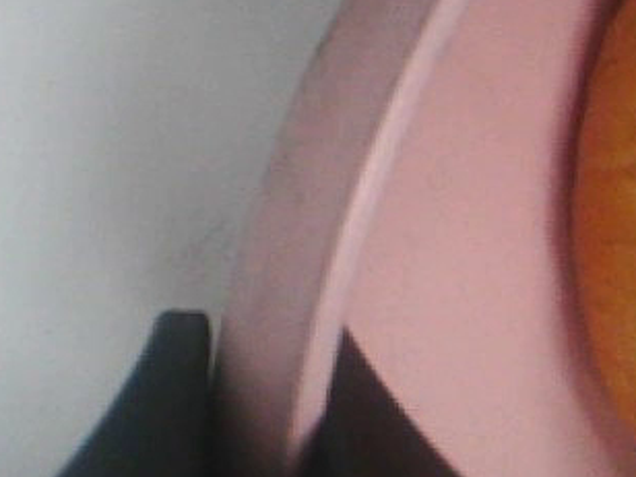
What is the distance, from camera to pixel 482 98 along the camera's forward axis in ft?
0.481

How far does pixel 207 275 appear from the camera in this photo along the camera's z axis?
0.800ft

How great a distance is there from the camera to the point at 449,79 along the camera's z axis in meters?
0.141

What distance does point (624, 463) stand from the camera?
0.174 m

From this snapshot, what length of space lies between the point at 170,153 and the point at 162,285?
0.031 meters

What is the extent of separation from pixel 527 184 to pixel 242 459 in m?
0.076

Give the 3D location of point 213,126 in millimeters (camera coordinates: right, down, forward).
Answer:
(-24, -26, 236)

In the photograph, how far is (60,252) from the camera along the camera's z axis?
0.725 feet

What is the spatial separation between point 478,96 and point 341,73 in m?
0.049

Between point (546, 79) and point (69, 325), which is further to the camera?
point (69, 325)

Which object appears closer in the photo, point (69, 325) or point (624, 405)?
point (624, 405)

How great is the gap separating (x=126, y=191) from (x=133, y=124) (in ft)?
0.049

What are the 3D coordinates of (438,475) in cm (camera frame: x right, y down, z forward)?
(0.9, 1.9, 8.7)

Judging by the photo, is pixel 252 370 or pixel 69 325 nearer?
pixel 252 370

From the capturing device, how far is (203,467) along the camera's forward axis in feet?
0.333

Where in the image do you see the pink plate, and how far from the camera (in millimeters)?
(444, 259), 145 millimeters

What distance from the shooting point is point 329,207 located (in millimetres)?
93

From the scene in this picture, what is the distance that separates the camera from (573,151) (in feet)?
0.532
